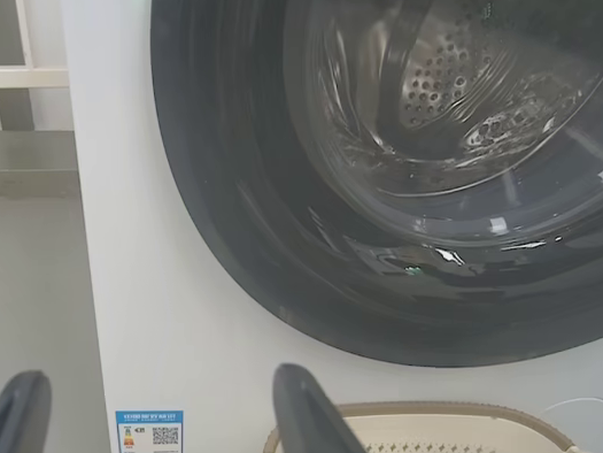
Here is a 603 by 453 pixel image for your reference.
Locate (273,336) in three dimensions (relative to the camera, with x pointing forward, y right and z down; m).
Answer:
(0.479, -0.024, 0.094)

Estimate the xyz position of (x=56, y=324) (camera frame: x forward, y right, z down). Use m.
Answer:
(0.769, -0.355, 0.144)

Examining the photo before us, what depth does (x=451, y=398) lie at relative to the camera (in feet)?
1.87

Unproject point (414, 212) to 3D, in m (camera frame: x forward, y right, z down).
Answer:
(0.486, 0.086, -0.009)

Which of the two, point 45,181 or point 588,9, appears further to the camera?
point 45,181

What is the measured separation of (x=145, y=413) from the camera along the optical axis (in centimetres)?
49.2

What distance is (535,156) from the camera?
50.8 centimetres

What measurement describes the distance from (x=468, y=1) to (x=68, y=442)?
0.58 m

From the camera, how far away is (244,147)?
37.1 centimetres

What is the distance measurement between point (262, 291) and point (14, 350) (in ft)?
1.61

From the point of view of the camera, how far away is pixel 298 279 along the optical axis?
0.42m

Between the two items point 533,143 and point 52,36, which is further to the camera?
point 52,36

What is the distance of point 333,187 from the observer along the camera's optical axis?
0.43m

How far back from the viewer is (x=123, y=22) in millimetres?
335

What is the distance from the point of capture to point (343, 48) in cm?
42.0

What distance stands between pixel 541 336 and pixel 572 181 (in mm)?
124

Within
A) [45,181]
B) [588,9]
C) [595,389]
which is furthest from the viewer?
[45,181]

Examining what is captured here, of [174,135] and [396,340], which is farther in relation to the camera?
[396,340]

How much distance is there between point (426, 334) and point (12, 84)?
965mm

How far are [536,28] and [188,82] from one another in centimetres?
26.6

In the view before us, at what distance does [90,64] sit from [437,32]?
0.25 meters

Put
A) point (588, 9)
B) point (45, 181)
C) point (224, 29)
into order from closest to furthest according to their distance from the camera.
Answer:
point (224, 29)
point (588, 9)
point (45, 181)

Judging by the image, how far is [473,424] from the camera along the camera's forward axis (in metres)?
0.57
